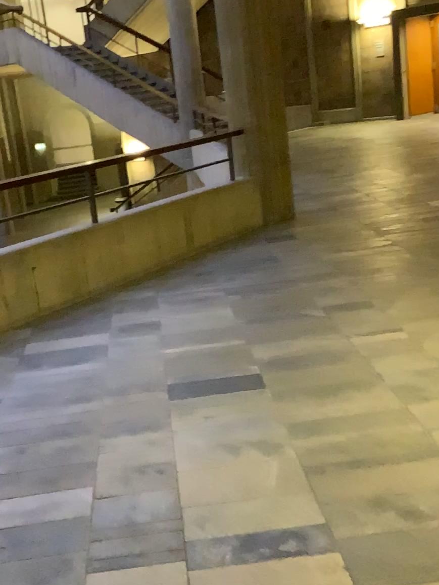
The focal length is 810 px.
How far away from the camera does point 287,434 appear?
125 inches

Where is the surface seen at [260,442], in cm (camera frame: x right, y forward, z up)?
(16, 314, -58)

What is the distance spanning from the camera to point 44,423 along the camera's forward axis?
3.52 metres

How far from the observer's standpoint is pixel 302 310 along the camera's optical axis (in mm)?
4763

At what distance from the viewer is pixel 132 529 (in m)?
2.63

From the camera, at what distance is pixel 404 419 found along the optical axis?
3.21 meters

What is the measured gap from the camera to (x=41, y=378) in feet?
13.5

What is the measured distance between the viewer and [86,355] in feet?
14.4

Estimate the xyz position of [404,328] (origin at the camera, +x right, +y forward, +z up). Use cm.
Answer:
(95, 424, -19)

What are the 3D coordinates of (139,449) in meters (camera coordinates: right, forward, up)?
(-0.31, 3.18, -0.62)

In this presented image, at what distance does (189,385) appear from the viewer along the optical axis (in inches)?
149

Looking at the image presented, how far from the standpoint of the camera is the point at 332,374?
3.75m
